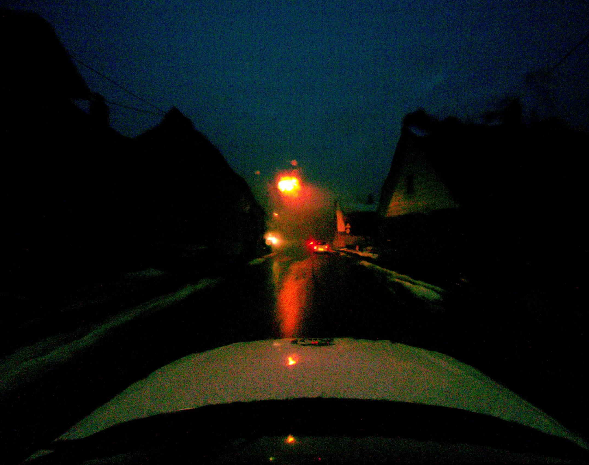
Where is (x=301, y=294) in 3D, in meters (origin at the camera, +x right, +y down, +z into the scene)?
(0.17, 1.66, 7.11)

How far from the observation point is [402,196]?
44.1 feet

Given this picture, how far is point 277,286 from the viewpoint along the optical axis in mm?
8353

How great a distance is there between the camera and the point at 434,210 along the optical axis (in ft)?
36.1

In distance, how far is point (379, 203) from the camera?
16.0 m

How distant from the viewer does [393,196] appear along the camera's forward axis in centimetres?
1453

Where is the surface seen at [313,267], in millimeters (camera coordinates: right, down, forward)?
(1005, 1867, 14038)

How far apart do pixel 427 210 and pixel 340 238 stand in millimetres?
24598

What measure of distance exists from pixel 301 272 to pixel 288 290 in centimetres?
441

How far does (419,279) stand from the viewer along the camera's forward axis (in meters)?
9.01

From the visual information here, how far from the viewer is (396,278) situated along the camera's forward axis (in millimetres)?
9639

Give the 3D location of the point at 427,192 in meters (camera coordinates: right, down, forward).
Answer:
(5.86, -1.75, 11.45)

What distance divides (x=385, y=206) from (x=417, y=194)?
3461 millimetres

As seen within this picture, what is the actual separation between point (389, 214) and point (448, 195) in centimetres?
491

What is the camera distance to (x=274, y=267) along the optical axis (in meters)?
43.5

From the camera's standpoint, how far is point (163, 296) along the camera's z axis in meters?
6.56

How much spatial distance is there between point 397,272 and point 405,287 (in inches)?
124

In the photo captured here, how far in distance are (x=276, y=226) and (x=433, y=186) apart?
34019mm
